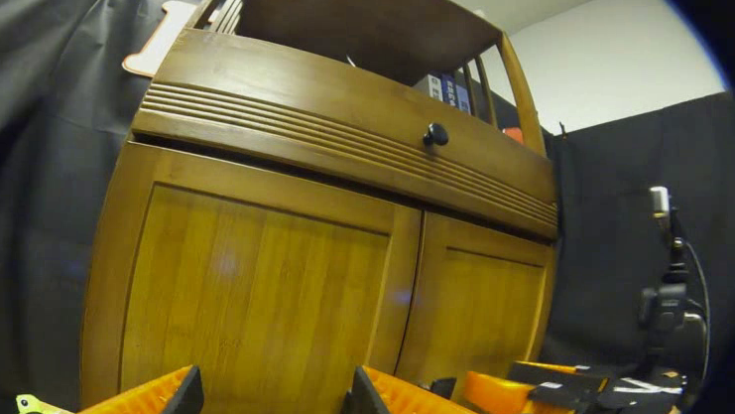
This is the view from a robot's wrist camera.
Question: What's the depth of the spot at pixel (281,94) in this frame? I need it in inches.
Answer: 10.3 inches

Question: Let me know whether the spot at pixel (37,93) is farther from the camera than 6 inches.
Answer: yes

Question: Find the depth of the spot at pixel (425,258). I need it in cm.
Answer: 30.1 centimetres

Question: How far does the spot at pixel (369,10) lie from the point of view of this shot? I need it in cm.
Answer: 58.0 centimetres

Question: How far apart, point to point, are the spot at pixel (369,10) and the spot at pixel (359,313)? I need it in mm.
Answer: 675 millimetres

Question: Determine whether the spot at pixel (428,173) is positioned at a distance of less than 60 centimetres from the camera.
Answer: yes

